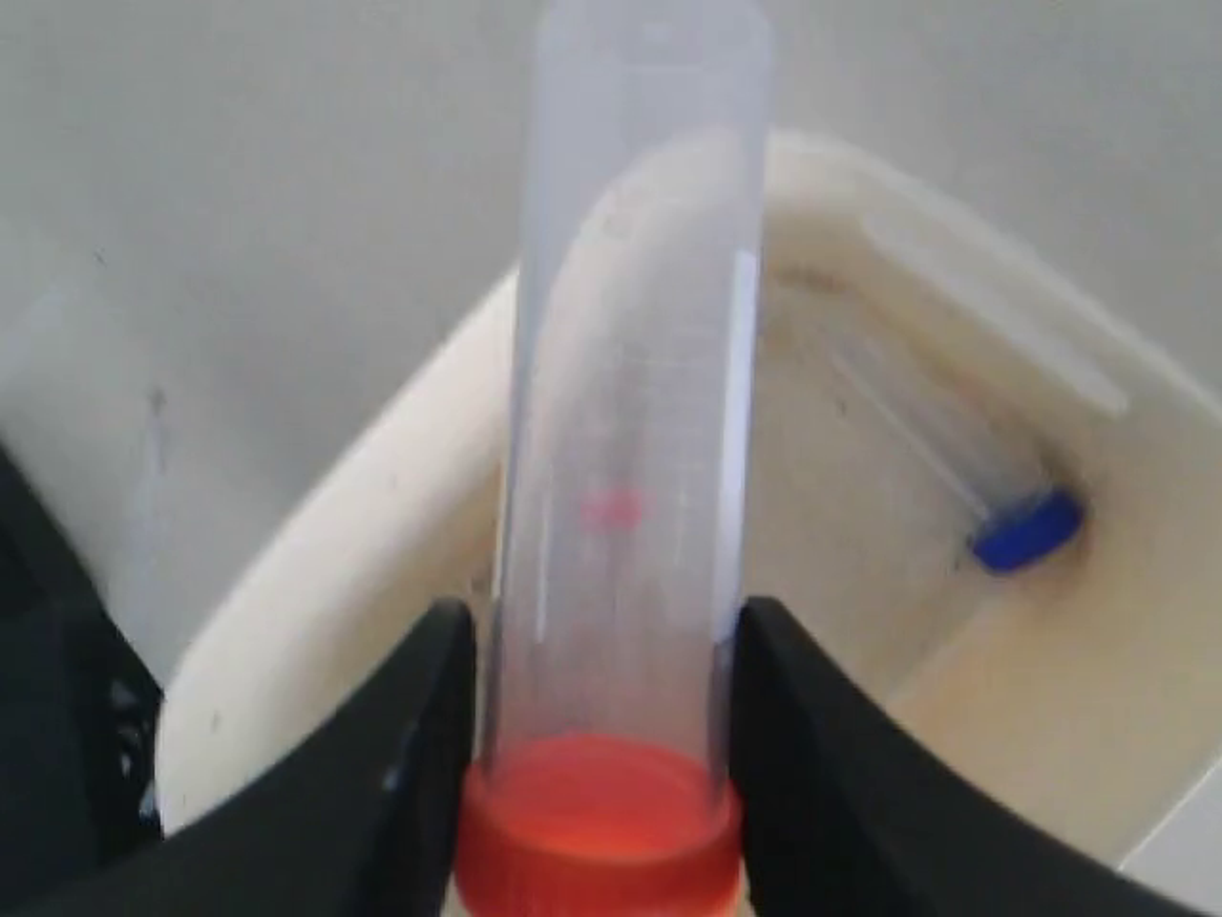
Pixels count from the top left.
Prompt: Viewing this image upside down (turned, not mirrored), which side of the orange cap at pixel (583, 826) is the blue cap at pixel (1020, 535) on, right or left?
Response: left

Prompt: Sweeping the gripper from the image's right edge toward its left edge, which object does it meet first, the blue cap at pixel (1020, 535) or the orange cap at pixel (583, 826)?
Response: the blue cap

